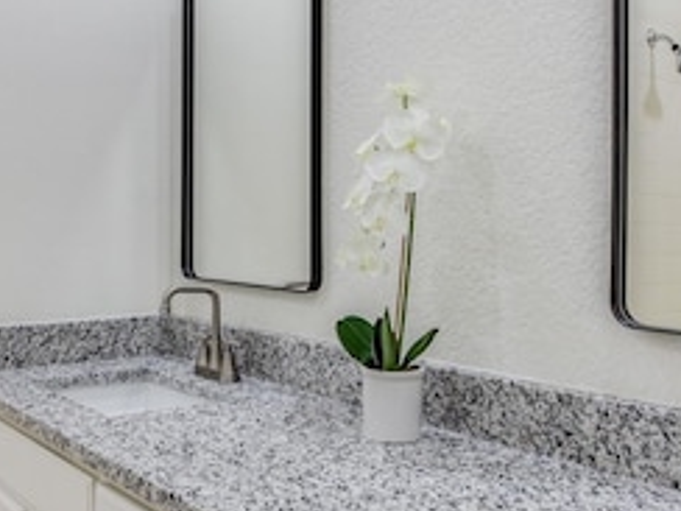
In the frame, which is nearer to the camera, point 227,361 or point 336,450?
point 336,450

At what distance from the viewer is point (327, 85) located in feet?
6.22

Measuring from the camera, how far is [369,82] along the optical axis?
1.79m

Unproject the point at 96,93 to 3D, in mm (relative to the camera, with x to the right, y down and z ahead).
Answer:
(-619, -409, 2240)

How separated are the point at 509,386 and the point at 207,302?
0.98 metres

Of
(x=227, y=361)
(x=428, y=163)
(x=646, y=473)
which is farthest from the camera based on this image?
(x=227, y=361)

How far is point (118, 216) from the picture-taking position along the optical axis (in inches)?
90.5

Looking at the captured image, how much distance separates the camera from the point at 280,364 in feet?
6.53

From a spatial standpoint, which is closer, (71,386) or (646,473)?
(646,473)

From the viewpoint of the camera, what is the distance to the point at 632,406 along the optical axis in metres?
1.31

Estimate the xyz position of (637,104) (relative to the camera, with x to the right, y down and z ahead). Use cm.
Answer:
(42, -22, 131)

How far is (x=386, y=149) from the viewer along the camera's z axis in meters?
1.53

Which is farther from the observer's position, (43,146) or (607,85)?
(43,146)

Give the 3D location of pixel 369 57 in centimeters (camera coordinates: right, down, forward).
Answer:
(6, -39, 179)

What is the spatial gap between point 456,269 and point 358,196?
0.71 feet

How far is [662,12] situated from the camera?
1283mm

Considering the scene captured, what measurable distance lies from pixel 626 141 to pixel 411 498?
59 centimetres

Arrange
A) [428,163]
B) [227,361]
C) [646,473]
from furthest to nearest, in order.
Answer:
[227,361]
[428,163]
[646,473]

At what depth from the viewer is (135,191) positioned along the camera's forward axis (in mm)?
2326

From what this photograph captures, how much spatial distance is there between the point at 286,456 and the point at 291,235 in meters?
0.66

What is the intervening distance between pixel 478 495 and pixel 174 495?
0.40 metres

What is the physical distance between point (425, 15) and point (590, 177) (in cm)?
47

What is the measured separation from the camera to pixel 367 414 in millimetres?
1512
